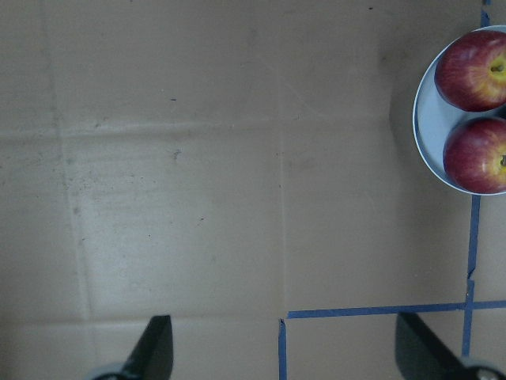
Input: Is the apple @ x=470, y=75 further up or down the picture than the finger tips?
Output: Up
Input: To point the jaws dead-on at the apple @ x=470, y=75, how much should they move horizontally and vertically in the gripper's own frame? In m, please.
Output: Right: 0.188 m, then up: 0.146 m
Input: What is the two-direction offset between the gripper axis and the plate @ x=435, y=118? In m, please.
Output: Right: 0.188 m, then up: 0.113 m
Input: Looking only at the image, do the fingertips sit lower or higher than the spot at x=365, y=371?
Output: Higher
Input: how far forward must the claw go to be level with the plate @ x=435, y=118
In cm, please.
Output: 26.4 cm
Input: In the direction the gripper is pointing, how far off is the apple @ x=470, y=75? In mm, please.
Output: 200 mm
